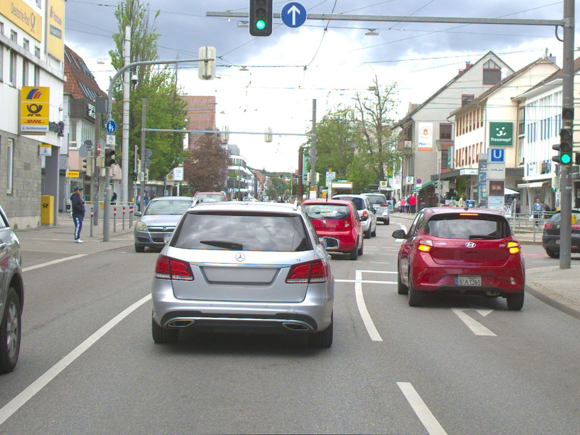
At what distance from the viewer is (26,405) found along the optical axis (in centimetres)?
904

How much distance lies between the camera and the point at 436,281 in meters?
17.6

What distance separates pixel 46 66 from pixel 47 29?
1357 millimetres

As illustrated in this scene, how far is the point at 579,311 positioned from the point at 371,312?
10.1 feet

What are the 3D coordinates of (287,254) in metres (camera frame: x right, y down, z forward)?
(-0.03, 0.34, 11.52)

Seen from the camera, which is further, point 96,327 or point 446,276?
point 446,276

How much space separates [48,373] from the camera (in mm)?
10593

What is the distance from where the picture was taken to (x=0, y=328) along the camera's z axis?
9.58 m

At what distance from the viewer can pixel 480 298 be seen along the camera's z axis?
1768 cm

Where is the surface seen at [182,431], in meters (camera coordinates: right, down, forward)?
(-0.70, 1.40, 8.16)

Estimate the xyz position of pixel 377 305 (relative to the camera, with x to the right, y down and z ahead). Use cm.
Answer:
(129, 129, 1821)

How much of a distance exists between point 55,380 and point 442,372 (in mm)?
3499

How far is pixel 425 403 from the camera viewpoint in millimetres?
9553

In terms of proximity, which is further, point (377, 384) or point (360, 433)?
point (377, 384)

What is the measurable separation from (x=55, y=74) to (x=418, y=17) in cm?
2500

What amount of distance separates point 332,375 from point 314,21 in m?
17.7

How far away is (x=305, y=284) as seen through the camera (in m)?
11.5

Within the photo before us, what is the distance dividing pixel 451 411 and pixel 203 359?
123 inches

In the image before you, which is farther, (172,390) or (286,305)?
(286,305)

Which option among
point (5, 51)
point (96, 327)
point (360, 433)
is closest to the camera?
point (360, 433)

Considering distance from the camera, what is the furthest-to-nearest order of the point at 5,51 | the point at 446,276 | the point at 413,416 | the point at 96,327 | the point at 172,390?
1. the point at 5,51
2. the point at 446,276
3. the point at 96,327
4. the point at 172,390
5. the point at 413,416

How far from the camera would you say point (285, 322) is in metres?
11.4

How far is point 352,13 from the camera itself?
27.6 meters
